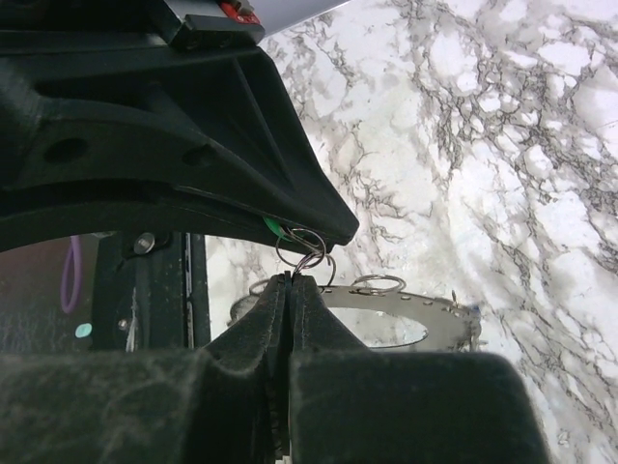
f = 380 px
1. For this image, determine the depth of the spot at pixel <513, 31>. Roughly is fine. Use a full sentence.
The camera is separated from the spot at pixel <513, 31> by 18 inches.
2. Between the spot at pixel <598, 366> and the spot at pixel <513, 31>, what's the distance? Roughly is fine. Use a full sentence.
Measured point to point, the spot at pixel <598, 366> and the spot at pixel <513, 31> are 15 inches apart.
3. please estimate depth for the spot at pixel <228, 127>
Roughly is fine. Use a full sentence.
Measured from the camera, the spot at pixel <228, 127> is 5 inches away.
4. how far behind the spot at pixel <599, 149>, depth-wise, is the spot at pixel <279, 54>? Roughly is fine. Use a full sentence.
Measured from the camera, the spot at pixel <279, 54> sits behind the spot at pixel <599, 149> by 9 inches.
